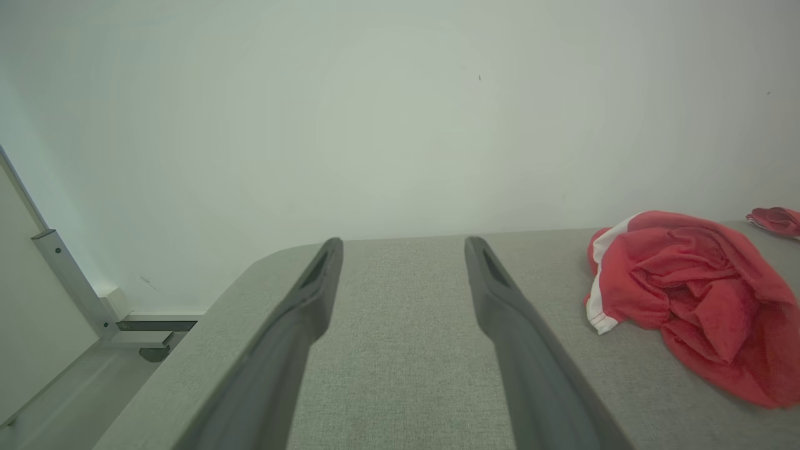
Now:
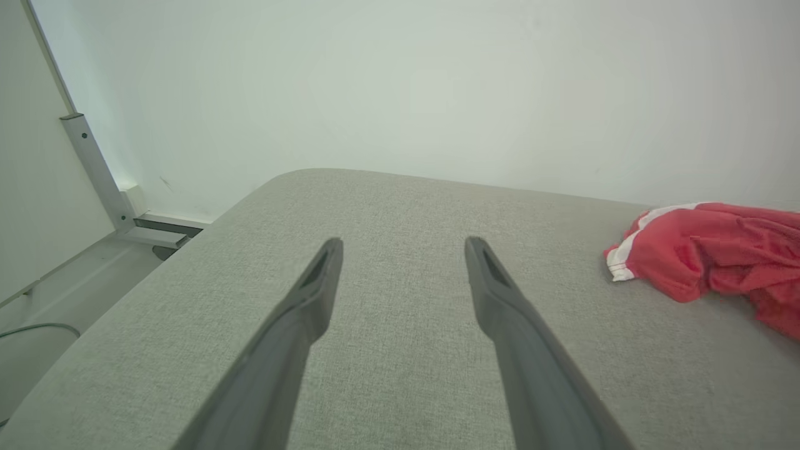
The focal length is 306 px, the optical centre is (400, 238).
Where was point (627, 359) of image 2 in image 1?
[627, 419]
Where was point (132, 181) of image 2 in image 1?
[112, 285]
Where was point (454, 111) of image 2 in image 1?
[416, 169]
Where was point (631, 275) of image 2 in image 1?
[613, 321]
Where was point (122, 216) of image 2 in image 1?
[105, 323]
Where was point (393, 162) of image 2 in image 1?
[368, 225]
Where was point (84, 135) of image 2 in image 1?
[57, 250]
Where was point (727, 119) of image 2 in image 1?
[672, 131]
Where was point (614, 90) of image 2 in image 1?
[561, 125]
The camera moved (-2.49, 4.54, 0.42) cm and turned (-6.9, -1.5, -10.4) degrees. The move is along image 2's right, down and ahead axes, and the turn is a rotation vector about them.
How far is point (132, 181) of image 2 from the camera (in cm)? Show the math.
Match in image 1: (112, 285)
Lens distortion: too large to triangulate
Depth by eye ~ 84.4 cm
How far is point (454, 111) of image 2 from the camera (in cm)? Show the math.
Match in image 1: (416, 169)
Lens distortion: small
Corrected for the turn = (416, 169) rotated by (6.9, 1.5, 10.4) degrees = (441, 134)
Parallax in y = 134 - 111 = 23 px
Pixels from centre = 134 - 238 = -104 px
Depth = (focal length * move down - pixels from centre * move ahead) / parallax = (306 * 4.54 - (-104) * 0.42) / 23 = (1389.24 - (-43.68)) / 23 = 1432.92 / 23 = 62.3 cm
